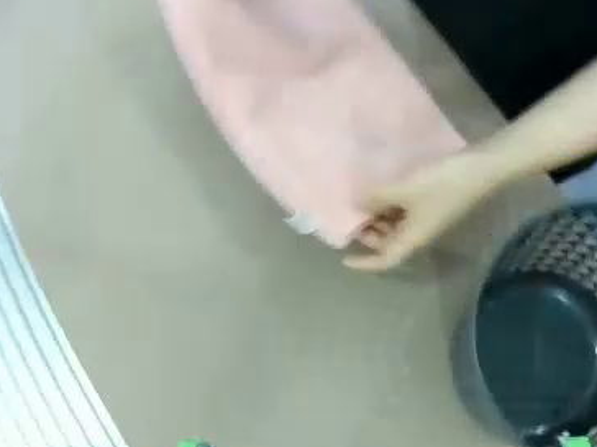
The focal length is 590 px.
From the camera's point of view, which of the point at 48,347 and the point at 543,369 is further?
the point at 48,347

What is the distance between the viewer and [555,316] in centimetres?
64.3

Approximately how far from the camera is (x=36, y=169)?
28.57 inches

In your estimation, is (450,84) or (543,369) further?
(450,84)

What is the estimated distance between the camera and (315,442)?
24.09 inches

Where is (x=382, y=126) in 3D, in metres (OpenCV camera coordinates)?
(0.096, -0.113, 0.680)

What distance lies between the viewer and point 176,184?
2.327ft

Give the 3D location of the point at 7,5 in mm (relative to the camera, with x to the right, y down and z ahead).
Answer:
(-458, -349, 816)

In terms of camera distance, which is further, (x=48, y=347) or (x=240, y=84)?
(x=48, y=347)

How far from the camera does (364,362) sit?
63.6 cm

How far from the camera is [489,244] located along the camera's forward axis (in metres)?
0.674

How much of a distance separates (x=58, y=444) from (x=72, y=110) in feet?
1.502

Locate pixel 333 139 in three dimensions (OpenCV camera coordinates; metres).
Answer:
(0.038, -0.092, 0.650)

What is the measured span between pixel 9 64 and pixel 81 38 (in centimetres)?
11.6

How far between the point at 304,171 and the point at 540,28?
304mm

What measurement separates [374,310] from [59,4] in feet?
2.098

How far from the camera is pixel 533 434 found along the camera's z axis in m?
0.603

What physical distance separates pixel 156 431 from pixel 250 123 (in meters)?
0.352

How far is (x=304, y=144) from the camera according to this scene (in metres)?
0.636

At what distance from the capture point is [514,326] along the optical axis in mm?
643

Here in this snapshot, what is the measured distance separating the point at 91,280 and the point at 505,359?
0.492 meters

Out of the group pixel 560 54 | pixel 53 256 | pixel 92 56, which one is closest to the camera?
pixel 560 54

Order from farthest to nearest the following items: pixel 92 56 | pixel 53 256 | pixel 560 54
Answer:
pixel 92 56
pixel 53 256
pixel 560 54
